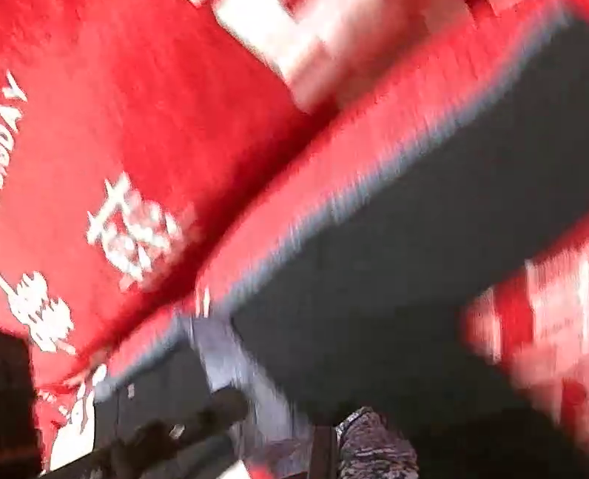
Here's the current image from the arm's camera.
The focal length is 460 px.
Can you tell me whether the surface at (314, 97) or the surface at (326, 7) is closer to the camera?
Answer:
the surface at (326, 7)
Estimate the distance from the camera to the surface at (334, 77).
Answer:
around 0.365 metres
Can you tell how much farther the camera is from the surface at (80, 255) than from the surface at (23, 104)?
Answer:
around 0.145 metres
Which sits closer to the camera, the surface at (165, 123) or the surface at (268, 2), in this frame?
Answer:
the surface at (268, 2)
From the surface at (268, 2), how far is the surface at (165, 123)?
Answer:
around 0.156 metres
